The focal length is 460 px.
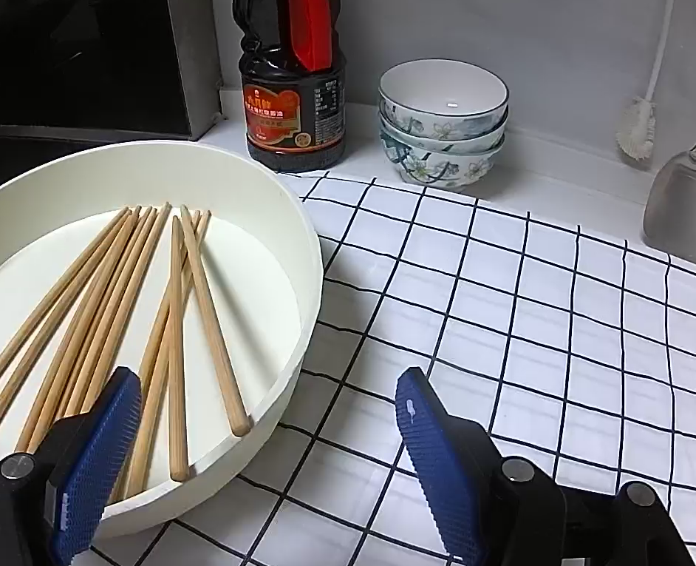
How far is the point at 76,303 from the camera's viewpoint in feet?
0.88

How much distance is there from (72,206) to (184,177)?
10.2cm

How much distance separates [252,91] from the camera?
0.37 metres

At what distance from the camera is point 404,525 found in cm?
21.0

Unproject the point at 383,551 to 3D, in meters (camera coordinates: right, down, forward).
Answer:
(0.023, 0.133, 0.200)

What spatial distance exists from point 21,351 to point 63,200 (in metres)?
0.14

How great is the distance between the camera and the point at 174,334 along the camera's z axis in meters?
0.25

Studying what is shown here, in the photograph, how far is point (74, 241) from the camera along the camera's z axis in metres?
0.31

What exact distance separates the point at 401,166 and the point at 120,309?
10.18 inches

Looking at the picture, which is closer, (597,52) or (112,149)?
(112,149)

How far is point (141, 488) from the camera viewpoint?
187mm

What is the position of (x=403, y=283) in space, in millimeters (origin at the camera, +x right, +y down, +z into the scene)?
(40, 0, 327)

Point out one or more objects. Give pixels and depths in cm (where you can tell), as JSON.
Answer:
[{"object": "chopsticks", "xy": [110, 330], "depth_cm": 24.9}, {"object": "spatula", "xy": [688, 203]}, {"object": "soy sauce bottle", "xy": [292, 55], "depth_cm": 35.7}, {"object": "checked cloth", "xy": [562, 329], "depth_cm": 30.4}]

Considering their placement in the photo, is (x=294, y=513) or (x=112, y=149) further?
(x=112, y=149)

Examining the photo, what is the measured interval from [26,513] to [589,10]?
49.1 cm

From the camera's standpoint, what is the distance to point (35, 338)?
236 mm

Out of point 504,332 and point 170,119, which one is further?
point 170,119

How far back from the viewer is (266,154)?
41.7 centimetres
